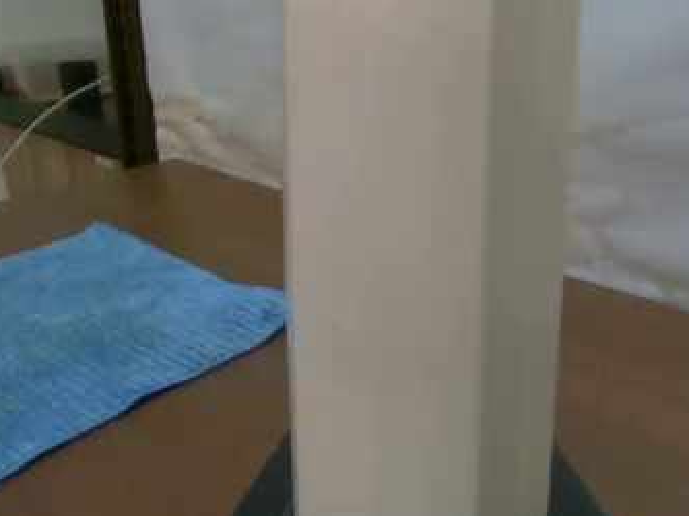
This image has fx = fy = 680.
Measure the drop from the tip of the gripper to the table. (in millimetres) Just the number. 176
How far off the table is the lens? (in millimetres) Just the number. 241
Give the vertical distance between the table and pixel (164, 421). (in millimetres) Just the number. 0
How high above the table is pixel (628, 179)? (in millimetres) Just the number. 85
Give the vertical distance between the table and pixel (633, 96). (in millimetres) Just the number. 144
